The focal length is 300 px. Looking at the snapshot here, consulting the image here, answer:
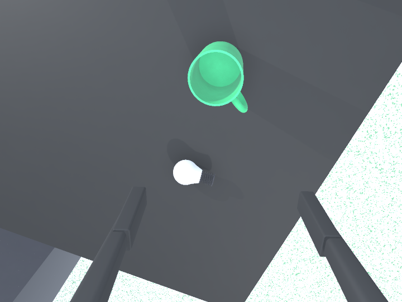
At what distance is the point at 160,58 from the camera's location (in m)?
0.524

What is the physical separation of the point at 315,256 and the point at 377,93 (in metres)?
1.500

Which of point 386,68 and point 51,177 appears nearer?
point 386,68

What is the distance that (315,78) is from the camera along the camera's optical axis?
509 millimetres

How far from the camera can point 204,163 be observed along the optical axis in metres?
0.602

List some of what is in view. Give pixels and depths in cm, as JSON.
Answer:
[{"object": "bulb", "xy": [191, 174], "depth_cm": 56.6}, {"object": "mug", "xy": [218, 76], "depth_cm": 52.2}]

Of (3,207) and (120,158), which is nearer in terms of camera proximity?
(120,158)

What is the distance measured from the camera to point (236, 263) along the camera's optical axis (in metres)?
0.704

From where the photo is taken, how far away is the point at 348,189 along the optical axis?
5.131ft

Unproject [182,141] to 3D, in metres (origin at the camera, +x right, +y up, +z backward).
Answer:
(-0.036, 0.018, -0.588)

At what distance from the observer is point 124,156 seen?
2.026 ft

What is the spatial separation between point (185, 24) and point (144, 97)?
148 millimetres

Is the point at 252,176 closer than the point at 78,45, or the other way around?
the point at 78,45

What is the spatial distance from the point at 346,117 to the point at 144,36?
0.375 metres

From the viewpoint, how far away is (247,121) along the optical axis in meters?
0.555

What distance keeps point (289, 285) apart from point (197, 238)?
147.4 cm

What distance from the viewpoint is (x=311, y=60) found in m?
0.497

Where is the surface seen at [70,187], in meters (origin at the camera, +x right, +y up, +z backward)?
(-0.285, -0.079, -0.666)
